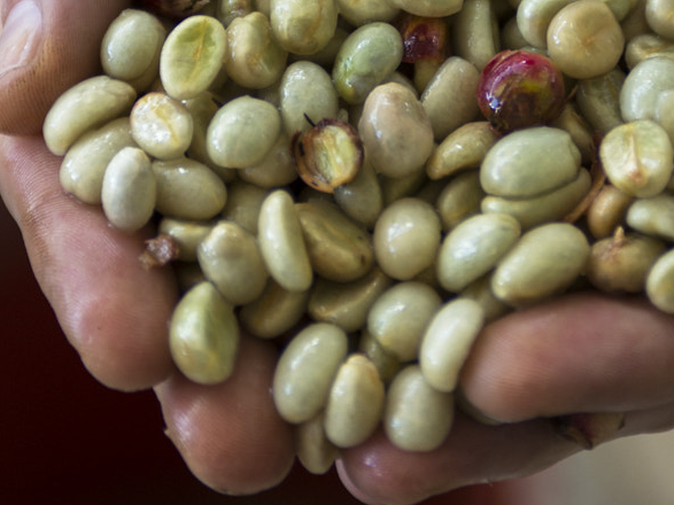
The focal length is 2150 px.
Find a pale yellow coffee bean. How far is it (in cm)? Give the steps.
Position in the image: (542, 202)
Opposite edges: (480, 211), (591, 189)
Size in pixels = sqrt((591 - 480)^2 + (211 - 189)^2) = 113 px
Physical size: about 1.2 cm
Depth = focal length * physical size / size in pixels = 2150 * 1.2 / 113 = 22.8 cm
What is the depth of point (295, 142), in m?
0.242
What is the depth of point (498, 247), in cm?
23.1
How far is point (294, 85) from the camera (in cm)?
24.4
